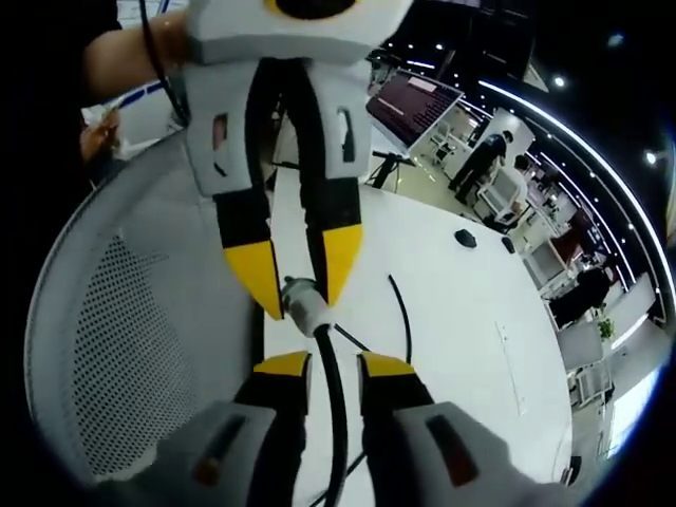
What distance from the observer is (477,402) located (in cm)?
30.8

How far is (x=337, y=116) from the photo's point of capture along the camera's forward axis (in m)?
0.079

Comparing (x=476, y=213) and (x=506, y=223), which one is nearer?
(x=506, y=223)

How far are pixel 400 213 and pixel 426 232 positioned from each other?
0.091 meters

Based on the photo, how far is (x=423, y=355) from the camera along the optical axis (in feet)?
1.133

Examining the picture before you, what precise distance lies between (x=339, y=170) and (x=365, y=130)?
0.023 m

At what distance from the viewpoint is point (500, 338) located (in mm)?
444

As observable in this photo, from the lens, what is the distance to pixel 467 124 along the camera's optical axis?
4567mm

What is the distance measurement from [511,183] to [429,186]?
132.9 centimetres

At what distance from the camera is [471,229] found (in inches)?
30.31

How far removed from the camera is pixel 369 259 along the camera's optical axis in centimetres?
44.6

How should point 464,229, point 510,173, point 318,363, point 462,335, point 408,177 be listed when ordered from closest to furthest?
1. point 318,363
2. point 462,335
3. point 464,229
4. point 510,173
5. point 408,177

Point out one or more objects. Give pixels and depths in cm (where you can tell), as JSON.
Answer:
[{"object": "gland", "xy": [300, 299], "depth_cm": 11.0}, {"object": "cable", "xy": [337, 424]}]

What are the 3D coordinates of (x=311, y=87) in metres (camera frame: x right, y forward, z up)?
(-0.010, 0.068, 0.066)

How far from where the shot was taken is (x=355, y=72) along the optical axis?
68 mm

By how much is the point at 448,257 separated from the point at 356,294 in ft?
1.114

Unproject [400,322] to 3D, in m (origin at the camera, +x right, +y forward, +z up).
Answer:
(0.114, 0.375, -0.119)

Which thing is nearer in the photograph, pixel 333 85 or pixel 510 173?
pixel 333 85
